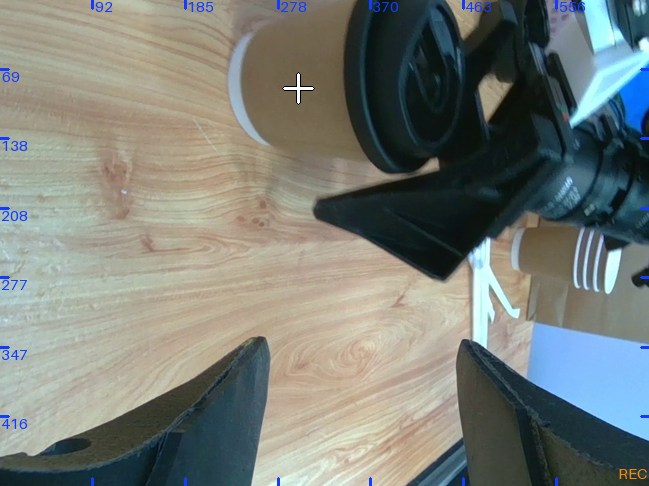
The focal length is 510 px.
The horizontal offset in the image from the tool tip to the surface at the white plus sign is 3 cm left.
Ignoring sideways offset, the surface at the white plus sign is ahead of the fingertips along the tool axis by 14 cm.
